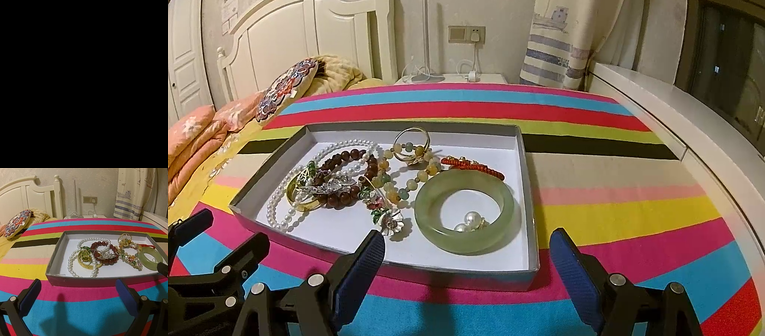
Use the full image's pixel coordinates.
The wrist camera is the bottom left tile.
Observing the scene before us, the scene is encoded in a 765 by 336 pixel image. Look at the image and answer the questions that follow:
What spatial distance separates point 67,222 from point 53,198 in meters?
0.744

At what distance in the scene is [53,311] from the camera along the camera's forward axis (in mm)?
113

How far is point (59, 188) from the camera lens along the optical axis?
2.667ft

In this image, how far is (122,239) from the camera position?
0.742ft

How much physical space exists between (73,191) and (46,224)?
2.490 ft

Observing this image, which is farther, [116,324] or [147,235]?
[147,235]

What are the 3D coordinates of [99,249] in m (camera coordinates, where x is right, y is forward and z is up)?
(0.041, 0.237, 0.007)

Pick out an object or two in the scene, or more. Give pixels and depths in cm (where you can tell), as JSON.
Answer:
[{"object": "shallow grey box", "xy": [55, 251], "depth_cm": 18.9}, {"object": "dark red bead bracelet", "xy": [109, 261]}, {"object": "pearl necklace", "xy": [70, 260]}, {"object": "striped cloth", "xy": [78, 311], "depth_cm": 11.5}, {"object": "gold bangle", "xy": [86, 265]}, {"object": "green jade bangle", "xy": [143, 259]}]

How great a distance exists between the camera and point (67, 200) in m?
0.962

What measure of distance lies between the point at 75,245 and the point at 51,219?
83.4 cm

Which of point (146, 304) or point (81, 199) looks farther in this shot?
point (81, 199)

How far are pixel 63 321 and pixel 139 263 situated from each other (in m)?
0.188

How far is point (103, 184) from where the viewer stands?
86.6 centimetres

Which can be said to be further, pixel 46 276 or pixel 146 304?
pixel 46 276

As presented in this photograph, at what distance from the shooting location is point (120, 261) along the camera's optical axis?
200mm

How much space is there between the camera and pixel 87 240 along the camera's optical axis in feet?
0.891

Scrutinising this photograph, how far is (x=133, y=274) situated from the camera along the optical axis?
167 mm

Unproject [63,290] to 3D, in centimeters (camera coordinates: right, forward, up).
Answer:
(-3.6, 14.6, -6.7)
